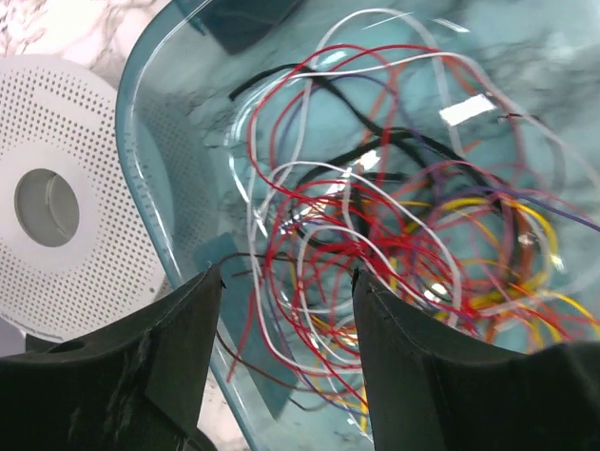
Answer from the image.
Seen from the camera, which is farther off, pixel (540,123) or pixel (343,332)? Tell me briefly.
I think pixel (343,332).
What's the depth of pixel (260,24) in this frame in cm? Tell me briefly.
Depth: 24.2 centimeters.
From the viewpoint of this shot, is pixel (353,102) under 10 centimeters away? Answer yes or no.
no
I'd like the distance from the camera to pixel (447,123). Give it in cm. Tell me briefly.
Maybe 24.4 centimeters.
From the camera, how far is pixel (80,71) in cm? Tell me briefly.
Looks like 23.0 centimeters.
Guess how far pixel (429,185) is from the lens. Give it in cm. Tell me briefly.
Estimated at 24.6 centimeters.
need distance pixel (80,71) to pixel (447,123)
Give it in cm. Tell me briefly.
About 23.5 centimeters, straight-line.
